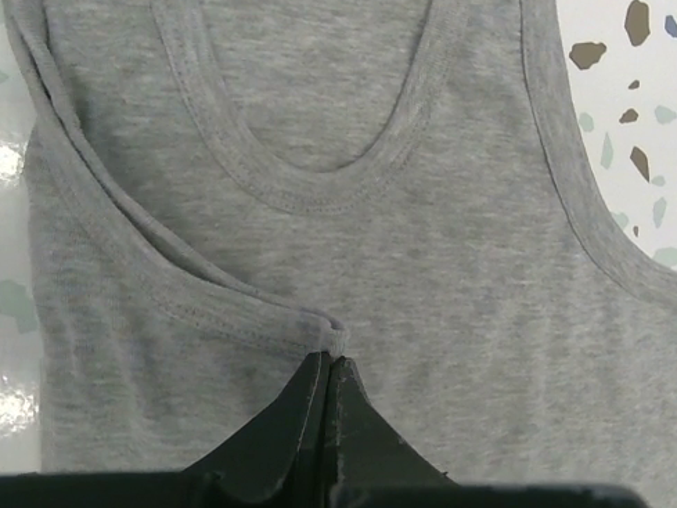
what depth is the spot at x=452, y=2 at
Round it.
Maybe 20 centimeters.

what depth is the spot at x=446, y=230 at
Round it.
Maybe 21 centimeters.

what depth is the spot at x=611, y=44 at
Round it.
Maybe 23 centimeters.

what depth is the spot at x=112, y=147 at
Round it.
Maybe 17 centimeters.

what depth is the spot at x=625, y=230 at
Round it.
Maybe 24 centimeters.

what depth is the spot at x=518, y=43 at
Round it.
Maybe 21 centimeters.

